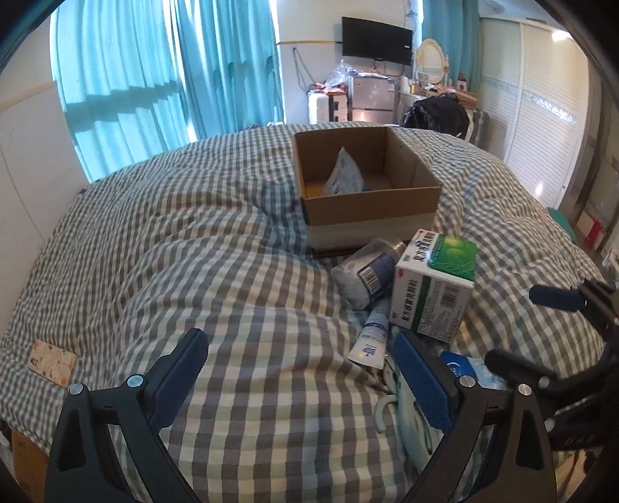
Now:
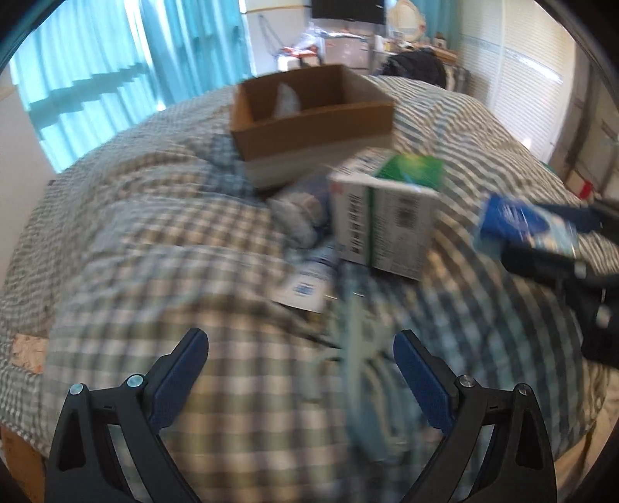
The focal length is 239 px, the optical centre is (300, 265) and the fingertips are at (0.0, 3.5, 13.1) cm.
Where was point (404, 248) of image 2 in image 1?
[442, 320]
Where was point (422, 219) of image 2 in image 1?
[460, 302]
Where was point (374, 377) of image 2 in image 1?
[417, 415]
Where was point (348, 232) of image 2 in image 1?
[402, 305]
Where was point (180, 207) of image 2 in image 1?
[251, 263]
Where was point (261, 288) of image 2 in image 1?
[341, 349]
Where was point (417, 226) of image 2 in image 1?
[455, 306]
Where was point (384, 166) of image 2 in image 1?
[434, 253]
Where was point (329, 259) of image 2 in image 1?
[382, 323]
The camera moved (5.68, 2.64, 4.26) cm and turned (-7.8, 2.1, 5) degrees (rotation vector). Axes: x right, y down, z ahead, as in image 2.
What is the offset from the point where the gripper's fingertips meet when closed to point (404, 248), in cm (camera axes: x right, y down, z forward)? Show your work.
Same point in image 1: (442, 320)
Lens distortion: too large to triangulate
Estimated depth ≈ 16.6 cm
Right of the camera ≈ 7.7 cm
Down from the camera ≈ -1.2 cm
Offset = (right, down, depth) − fingertips = (7.7, -1.2, 16.6) − (0.0, 3.5, 13.1) = (7.7, -4.7, 3.5) cm
Between the fingers? no
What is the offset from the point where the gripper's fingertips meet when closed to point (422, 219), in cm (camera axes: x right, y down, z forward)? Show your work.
Same point in image 1: (460, 302)
Lens distortion: too large to triangulate
Estimated depth ≈ 14.3 cm
Right of the camera ≈ 8.2 cm
Down from the camera ≈ -3.1 cm
Offset = (right, down, depth) − fingertips = (8.2, -3.1, 14.3) − (0.0, 3.5, 13.1) = (8.2, -6.6, 1.2) cm
Between the fingers? no
